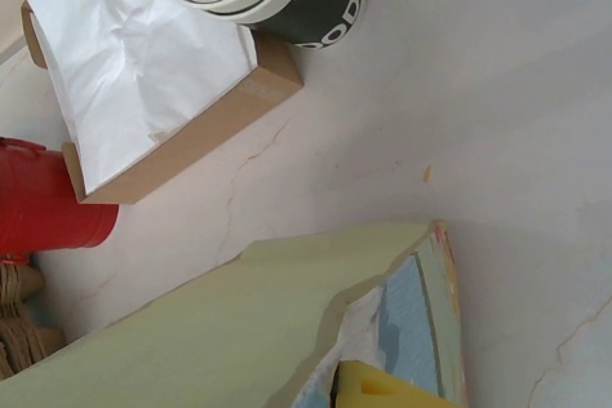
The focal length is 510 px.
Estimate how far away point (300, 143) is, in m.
0.386
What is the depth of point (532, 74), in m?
0.309
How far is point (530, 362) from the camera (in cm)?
30.5
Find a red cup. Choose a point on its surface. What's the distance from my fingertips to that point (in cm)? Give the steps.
Where the fingertips would meet: at (332, 385), depth ~ 9.4 cm
Red cup: at (25, 205), depth ~ 40.0 cm
Forward = object depth - fingertip depth = 40.0 - 9.4 = 30.6 cm
Right of the fingertips ~ -24.0 cm
Down from the fingertips ~ -3.2 cm
Distance = sqrt(forward**2 + right**2 + down**2) = sqrt(30.6**2 + (-24.0)**2 + (-3.2)**2) = 39.0 cm
